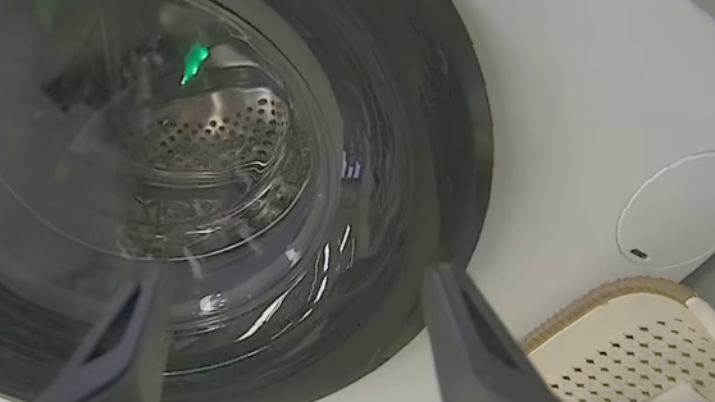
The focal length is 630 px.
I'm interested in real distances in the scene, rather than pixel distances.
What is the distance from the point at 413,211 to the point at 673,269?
0.788ft

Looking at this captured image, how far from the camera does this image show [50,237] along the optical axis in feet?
1.533

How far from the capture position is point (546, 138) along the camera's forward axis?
43.9 centimetres

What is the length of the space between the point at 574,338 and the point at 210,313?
271mm

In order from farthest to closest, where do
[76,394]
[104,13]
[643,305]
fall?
[643,305], [104,13], [76,394]

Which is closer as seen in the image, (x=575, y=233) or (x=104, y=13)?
(x=104, y=13)

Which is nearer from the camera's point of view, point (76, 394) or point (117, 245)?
point (76, 394)

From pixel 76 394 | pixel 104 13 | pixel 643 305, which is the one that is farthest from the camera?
pixel 643 305

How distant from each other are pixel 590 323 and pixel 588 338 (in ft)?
0.049

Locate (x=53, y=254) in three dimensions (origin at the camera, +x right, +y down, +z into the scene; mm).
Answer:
(-235, 41, 470)

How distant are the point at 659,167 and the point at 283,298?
28.0 cm

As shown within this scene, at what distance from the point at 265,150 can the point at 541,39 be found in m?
0.198

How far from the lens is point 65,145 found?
0.436 meters

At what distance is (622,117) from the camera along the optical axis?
43.7cm

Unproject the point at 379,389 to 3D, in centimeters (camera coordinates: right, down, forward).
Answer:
(1.8, 16.3, 56.7)

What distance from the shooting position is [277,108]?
0.435 meters

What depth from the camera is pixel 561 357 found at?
0.495 m

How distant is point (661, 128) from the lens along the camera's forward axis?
447mm

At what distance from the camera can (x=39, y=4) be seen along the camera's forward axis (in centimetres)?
34.8

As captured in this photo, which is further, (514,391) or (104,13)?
(104,13)

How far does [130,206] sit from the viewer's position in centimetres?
48.0

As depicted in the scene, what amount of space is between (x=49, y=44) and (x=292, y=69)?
0.156 m

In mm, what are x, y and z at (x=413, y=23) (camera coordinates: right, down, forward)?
(28, -92, 332)
